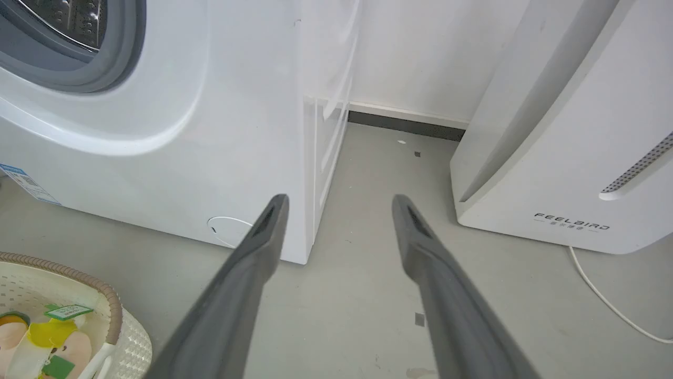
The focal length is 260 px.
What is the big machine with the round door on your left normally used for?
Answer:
It is normally used for washing clothes.
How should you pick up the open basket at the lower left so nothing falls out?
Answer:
Lift slowly and keep it upright.
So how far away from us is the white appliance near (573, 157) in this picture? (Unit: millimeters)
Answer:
375 mm.
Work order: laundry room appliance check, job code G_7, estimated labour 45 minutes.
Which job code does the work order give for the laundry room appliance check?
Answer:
The job code is G_7.
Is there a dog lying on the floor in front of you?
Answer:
No, there is no dog on the floor.
